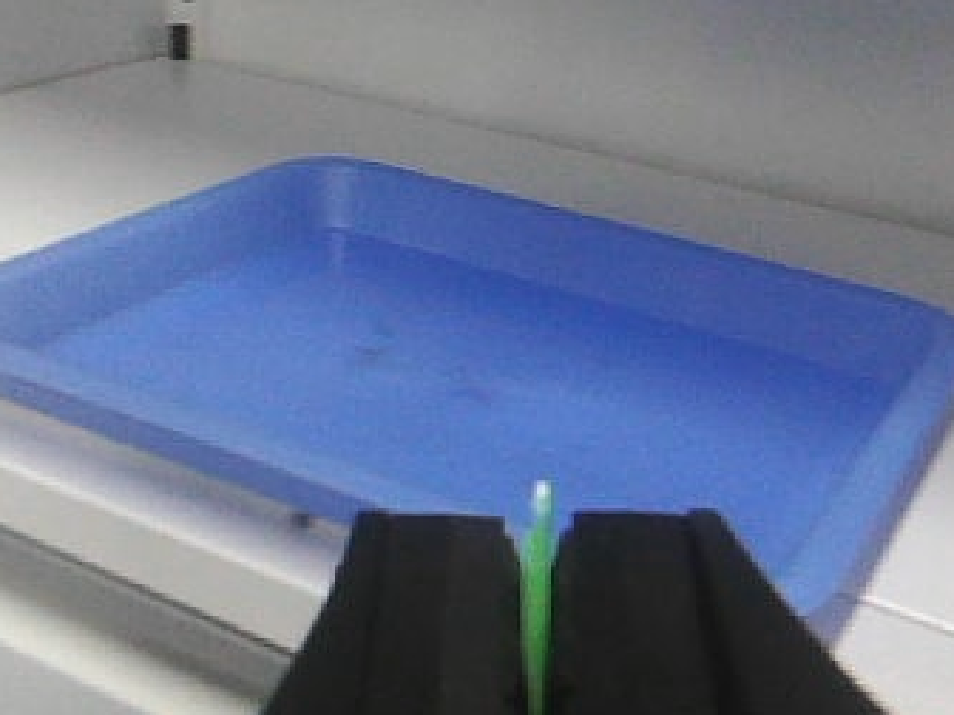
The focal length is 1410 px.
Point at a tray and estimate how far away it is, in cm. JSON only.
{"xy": [344, 333], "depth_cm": 56.3}
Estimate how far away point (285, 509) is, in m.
0.45
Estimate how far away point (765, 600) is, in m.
0.10
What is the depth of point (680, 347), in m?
0.57
